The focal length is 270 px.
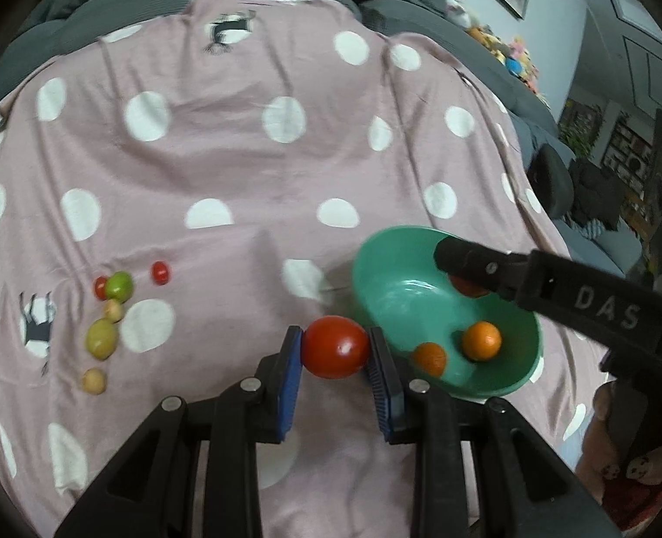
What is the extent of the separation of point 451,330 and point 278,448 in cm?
22.8

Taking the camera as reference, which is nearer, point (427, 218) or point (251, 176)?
point (251, 176)

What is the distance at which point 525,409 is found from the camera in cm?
23.3

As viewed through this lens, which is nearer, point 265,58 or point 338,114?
point 265,58

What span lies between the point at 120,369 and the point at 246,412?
0.734 ft

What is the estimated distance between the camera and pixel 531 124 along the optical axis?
0.73 meters

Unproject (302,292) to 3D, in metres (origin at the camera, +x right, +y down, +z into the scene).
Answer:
(-0.027, 0.023, 0.256)

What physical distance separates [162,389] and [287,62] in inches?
16.79

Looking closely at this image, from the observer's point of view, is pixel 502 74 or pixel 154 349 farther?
pixel 502 74

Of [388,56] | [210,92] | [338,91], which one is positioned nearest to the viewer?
[210,92]

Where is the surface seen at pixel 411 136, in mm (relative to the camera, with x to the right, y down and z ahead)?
(153, -255, 451)

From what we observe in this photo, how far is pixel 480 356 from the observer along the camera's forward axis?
24.1 cm

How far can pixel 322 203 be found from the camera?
0.43 m

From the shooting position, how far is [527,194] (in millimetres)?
526

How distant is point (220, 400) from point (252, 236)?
0.27 meters

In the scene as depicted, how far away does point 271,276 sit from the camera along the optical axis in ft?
0.92

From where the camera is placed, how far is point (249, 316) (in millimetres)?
262

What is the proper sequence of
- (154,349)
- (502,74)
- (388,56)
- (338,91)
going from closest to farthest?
1. (154,349)
2. (338,91)
3. (388,56)
4. (502,74)

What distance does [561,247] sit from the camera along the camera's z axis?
478 mm

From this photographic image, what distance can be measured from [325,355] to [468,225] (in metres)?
0.44

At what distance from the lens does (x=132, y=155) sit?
259 millimetres

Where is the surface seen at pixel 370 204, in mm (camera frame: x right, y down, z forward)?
(68, -113, 454)

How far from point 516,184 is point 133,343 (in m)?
0.69
